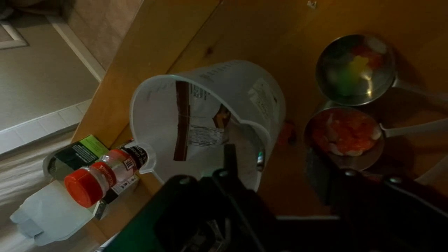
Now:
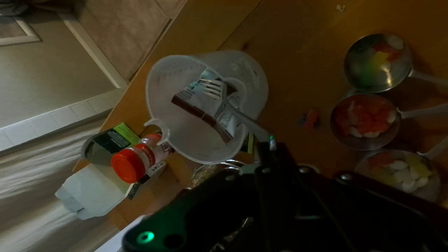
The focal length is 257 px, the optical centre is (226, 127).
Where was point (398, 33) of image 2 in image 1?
[380, 34]
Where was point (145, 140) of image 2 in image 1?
[105, 158]
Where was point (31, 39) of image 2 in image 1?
[17, 44]
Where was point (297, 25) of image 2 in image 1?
[264, 25]
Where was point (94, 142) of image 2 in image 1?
[56, 159]
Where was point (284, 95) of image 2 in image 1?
hidden
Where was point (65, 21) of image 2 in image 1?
[53, 25]
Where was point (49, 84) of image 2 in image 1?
[36, 90]
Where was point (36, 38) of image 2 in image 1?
[23, 42]
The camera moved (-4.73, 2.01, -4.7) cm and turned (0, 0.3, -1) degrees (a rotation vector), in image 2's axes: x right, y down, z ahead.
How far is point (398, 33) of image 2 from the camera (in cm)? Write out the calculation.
Same point in image 1: (380, 34)
Lens distortion: small
Without the rotation = (380, 34) rotated by (0, -0.3, 1) degrees = (380, 37)
Shift in x = 380 - 398 = -18 px
Pixels from centre = 380 - 226 = 154 px
Depth = (focal length * move right - pixels from centre * move ahead) / shift = (257 * (-4.73) - 154 * (-4.7)) / (-18) = (-1215.61 - (-723.8)) / (-18) = -491.81 / (-18) = 27.3 cm
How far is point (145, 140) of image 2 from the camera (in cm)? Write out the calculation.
Same point in image 1: (105, 158)
Lens distortion: small
Without the rotation = (105, 158) rotated by (0, -0.3, 1) degrees = (103, 156)
Shift in x = 103 - 145 = -42 px
Pixels from centre = 103 - 226 = -123 px
Depth = (focal length * move right - pixels from centre * move ahead) / shift = (257 * (-4.73) - (-123) * (-4.7)) / (-42) = (-1215.61 - 578.1) / (-42) = -1793.71 / (-42) = 42.7 cm
